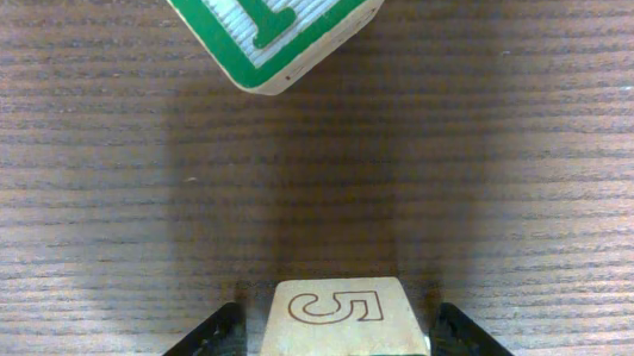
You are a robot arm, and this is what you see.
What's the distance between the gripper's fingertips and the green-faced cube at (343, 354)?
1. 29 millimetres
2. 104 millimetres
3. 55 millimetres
1
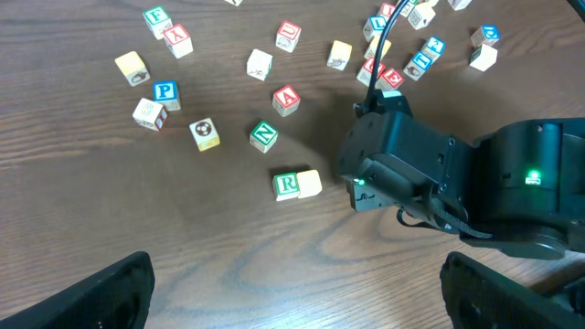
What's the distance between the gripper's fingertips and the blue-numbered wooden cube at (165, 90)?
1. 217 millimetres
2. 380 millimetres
2
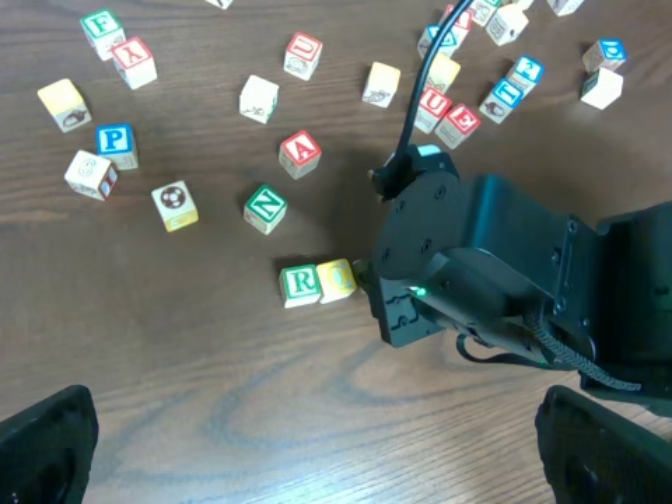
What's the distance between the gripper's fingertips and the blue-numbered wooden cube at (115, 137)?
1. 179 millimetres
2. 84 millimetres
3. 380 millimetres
3
